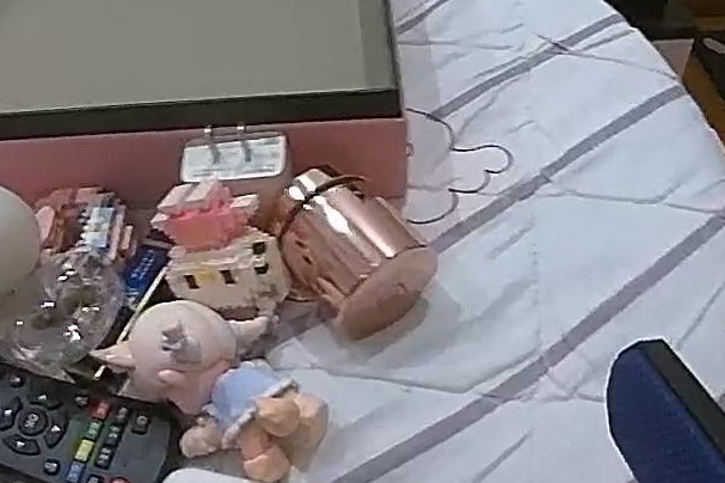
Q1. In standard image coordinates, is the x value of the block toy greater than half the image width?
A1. no

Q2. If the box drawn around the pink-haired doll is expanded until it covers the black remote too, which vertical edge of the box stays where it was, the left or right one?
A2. right

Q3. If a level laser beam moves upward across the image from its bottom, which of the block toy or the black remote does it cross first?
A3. the black remote

